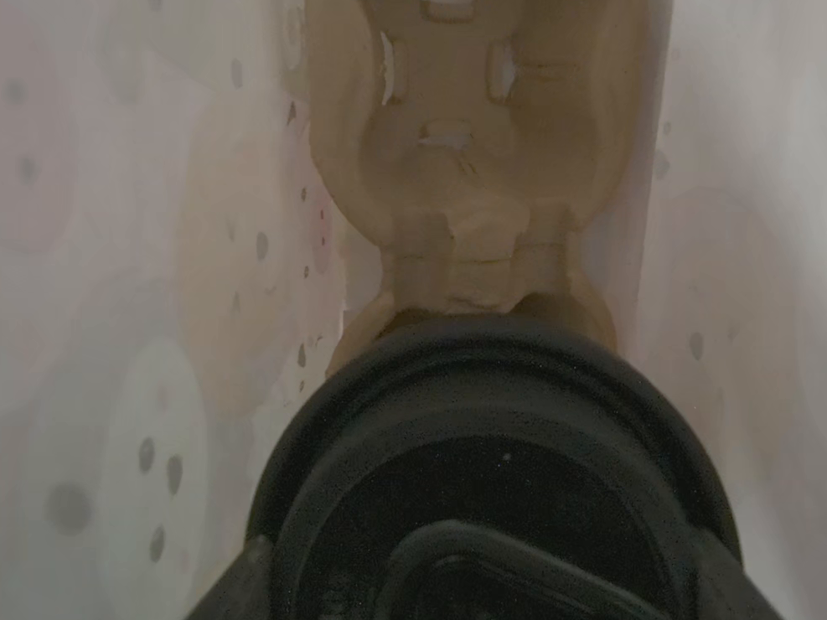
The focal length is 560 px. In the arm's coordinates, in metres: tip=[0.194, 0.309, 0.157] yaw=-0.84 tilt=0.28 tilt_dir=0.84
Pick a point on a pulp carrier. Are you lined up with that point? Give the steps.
Pulp carrier: at (469, 33)
Spot straight below the gripper: (452, 568)
Gap right in the picture ≈ 0.007 m
Gap up in the picture ≈ 0.100 m
Picture right, in the arm's axes = (cos(yaw), sin(yaw)) = (cos(-0.84), sin(-0.84)) = (0.667, -0.745)
Picture up, in the arm's axes = (-sin(yaw), cos(yaw)) = (0.745, 0.667)
Move = gap right × picture right + gap up × picture up = 0.007 × (0.667, -0.745) + 0.100 × (0.745, 0.667) = (0.079, 0.061) m
Goal = tip + move = (0.194, 0.309) + (0.079, 0.061) = (0.273, 0.370) m
Length of the move = √(0.079² + 0.061²) = 0.100 m
Lined up (within 0.02 m)? 0.100 ≥ 0.02, so no
